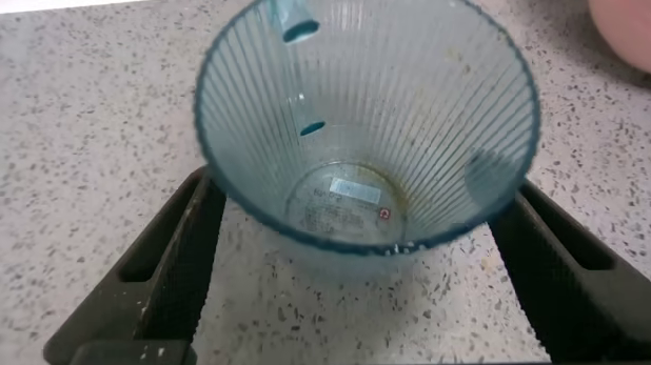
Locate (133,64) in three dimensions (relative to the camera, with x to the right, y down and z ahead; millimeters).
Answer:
(-130, -80, 228)

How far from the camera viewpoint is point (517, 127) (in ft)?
0.306

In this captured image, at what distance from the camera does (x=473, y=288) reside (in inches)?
6.56

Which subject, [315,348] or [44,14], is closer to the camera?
[315,348]

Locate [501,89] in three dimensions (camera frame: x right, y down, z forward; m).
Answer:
(0.051, -0.027, 0.099)

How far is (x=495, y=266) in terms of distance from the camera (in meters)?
0.171

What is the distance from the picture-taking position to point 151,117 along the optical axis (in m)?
0.211

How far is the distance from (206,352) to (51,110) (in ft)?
0.595

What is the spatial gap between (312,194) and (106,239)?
0.368 feet

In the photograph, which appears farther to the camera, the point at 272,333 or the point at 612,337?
the point at 272,333

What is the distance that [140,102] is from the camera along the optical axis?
0.706ft

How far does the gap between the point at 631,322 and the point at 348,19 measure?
113mm

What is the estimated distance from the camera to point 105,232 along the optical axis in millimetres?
180

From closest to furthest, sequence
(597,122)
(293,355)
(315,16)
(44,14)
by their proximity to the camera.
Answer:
(315,16)
(293,355)
(597,122)
(44,14)

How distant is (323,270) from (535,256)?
103 mm

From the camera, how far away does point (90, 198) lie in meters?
0.188

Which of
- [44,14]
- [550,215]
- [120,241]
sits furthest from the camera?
[44,14]

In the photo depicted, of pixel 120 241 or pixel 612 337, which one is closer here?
pixel 612 337

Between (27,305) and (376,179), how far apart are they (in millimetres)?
184

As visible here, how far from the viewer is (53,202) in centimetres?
18.7

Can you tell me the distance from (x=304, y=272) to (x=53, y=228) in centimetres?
13.9

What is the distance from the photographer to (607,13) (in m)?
0.195

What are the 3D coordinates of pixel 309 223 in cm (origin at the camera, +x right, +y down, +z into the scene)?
(-0.8, 2.1, 17.0)
